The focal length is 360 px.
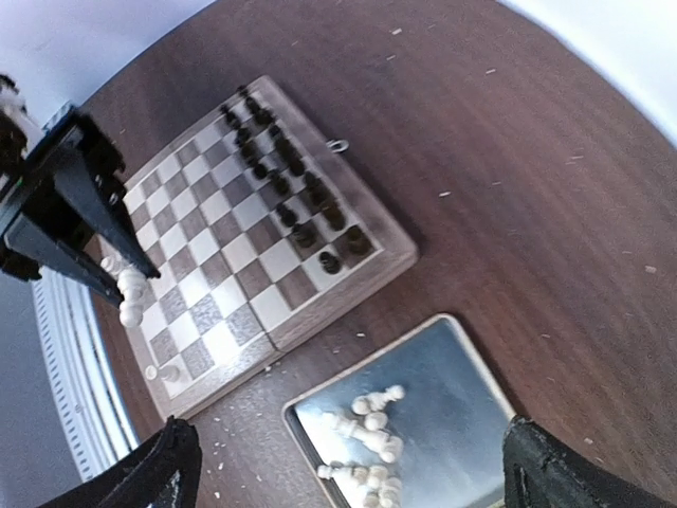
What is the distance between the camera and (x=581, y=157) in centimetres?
31.0

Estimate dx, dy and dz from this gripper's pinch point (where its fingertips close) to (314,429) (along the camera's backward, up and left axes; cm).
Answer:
(-19.2, -9.9, 2.7)

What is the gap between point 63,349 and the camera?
365 millimetres

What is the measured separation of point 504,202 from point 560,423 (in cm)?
20.7

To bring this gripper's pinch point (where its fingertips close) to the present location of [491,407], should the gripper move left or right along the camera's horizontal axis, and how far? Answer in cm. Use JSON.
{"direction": "right", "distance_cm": 12.0}

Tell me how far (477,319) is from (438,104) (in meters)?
0.23

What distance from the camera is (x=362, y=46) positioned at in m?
0.41

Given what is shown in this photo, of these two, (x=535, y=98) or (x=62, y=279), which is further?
(x=62, y=279)

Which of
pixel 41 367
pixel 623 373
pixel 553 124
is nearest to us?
pixel 623 373

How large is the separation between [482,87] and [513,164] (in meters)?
0.11

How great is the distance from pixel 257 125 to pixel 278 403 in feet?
0.94

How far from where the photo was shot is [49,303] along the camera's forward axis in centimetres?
39.6

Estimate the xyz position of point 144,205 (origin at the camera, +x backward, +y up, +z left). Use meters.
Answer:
(-0.372, 0.053, 0.232)

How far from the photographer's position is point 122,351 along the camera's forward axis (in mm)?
349

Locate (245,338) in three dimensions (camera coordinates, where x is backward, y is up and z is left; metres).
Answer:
(-0.297, -0.075, 0.084)

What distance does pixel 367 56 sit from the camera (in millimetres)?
405

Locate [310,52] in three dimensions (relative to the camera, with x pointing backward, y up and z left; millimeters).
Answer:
(-429, 265, 44)

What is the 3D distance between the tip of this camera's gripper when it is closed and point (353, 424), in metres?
0.19

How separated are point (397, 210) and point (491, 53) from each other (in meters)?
0.25

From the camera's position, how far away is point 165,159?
1.270 feet

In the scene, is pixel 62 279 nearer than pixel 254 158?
No

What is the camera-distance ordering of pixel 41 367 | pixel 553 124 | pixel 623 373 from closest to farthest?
pixel 623 373 → pixel 553 124 → pixel 41 367

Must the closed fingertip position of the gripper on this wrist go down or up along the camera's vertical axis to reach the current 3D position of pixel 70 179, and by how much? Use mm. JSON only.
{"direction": "up", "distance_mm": 91}

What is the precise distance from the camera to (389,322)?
30.3 cm

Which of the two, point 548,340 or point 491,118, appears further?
point 491,118

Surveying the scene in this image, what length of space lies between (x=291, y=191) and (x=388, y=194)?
93 millimetres

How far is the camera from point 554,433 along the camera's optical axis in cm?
24.1
